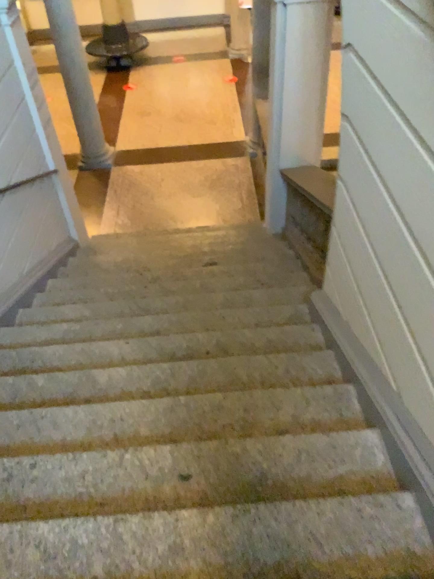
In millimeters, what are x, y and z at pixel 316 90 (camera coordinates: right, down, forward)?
(914, -1753, 4410)

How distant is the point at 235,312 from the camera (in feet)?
11.5

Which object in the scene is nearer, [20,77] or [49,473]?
[49,473]

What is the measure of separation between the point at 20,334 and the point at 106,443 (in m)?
1.53

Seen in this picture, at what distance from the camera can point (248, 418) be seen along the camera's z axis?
7.50ft

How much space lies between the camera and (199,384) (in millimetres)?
2607

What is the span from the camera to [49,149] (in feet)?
14.8

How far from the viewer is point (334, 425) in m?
2.16

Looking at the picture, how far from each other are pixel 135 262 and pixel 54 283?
0.82 metres

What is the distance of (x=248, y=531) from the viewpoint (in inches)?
64.9

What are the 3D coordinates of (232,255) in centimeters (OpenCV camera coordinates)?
(17, -28, 487)

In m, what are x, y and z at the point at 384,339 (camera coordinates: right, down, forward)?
(0.73, 0.24, 2.09)

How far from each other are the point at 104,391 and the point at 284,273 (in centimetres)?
218

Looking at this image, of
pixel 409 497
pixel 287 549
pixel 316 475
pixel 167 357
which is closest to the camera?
pixel 287 549

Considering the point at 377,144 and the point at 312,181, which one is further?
the point at 312,181

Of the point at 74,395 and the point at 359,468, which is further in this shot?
the point at 74,395

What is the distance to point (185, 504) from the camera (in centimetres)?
185

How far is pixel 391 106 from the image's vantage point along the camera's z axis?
5.97ft

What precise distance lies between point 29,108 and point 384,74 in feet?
10.4

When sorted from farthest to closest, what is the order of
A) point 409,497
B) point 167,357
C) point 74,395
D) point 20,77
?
point 20,77 > point 167,357 > point 74,395 > point 409,497

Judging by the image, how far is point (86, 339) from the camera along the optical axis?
10.6 ft

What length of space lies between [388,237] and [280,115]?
9.54ft

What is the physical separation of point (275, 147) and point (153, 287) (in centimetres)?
187
